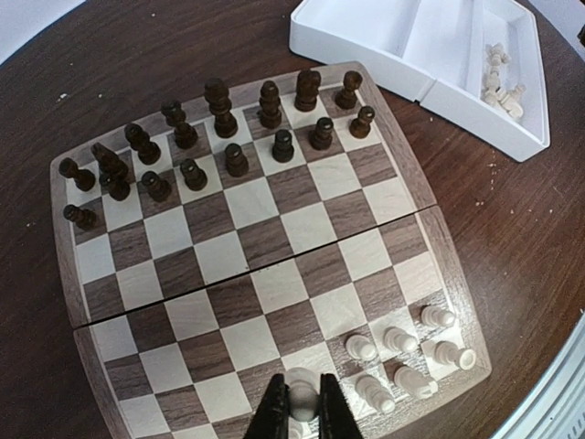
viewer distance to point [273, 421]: 65 mm
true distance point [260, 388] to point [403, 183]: 174 mm
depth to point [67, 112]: 239 mm
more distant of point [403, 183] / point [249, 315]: Point [403, 183]
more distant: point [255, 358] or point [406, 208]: Point [406, 208]
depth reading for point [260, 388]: 180 mm
